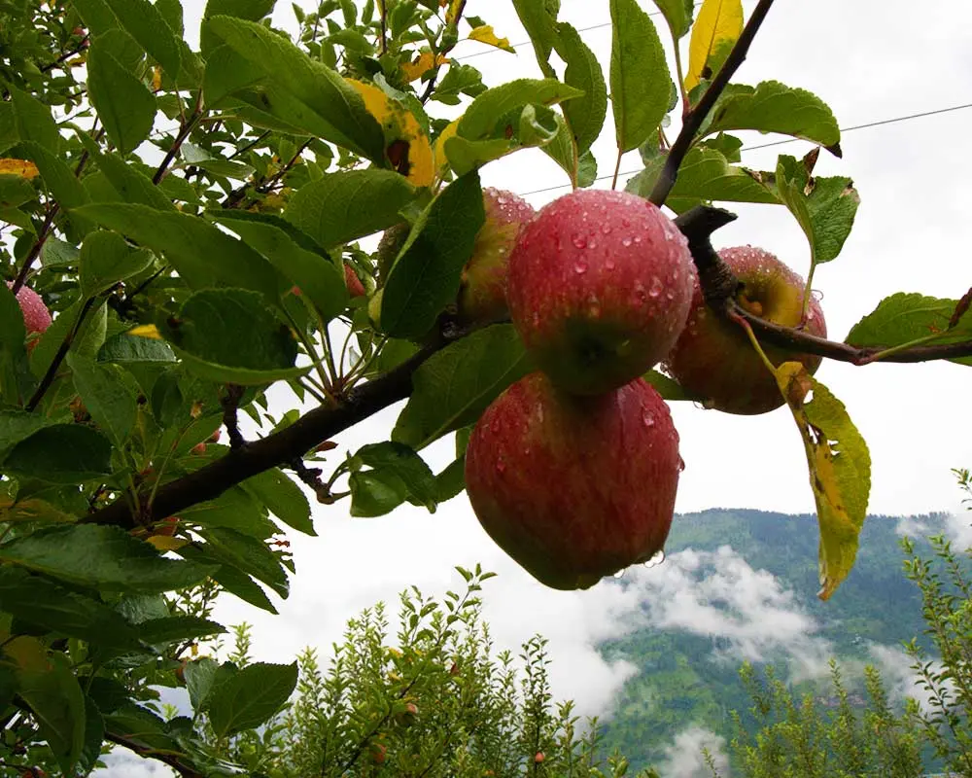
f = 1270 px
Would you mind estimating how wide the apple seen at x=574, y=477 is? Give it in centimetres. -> 7.4 cm
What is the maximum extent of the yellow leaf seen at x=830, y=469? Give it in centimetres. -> 7.7 cm
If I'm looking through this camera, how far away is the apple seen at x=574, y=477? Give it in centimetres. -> 44.1 cm
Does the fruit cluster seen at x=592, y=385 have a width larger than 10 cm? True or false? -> True
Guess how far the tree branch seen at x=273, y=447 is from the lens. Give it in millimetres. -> 479 mm
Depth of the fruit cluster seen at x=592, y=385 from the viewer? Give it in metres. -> 0.422 m
